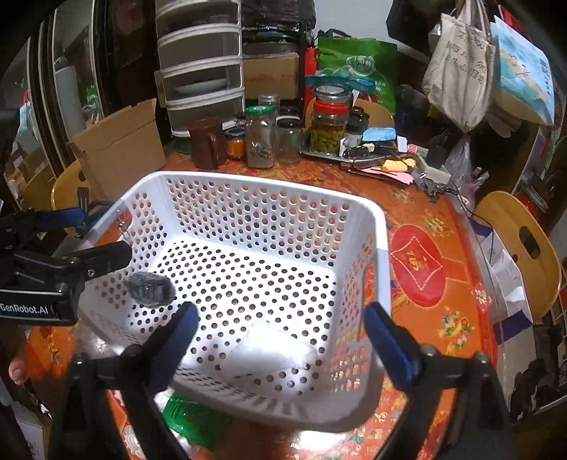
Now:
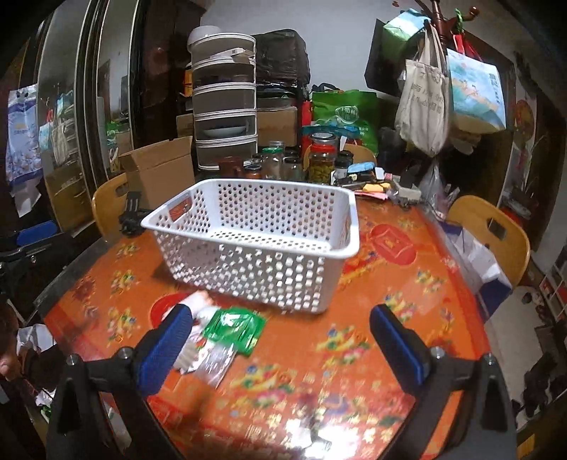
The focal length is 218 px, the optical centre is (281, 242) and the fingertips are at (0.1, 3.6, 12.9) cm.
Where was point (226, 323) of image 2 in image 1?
[184, 412]
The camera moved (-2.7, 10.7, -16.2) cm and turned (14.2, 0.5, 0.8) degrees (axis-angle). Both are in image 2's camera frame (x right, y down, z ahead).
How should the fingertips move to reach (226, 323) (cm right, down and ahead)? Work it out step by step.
In image 1: (184, 412)
Lens distortion: too large to triangulate
Depth by eye ≈ 27.4 cm
Right of the camera ≈ -7.5 cm
Down from the camera ≈ 11.0 cm
Offset = (right, down, depth) − fingertips = (-7.5, 11.0, 27.4) − (0.1, 3.6, 12.9) = (-7.6, 7.4, 14.5) cm
If I closed now, would that point be between the fingertips? no
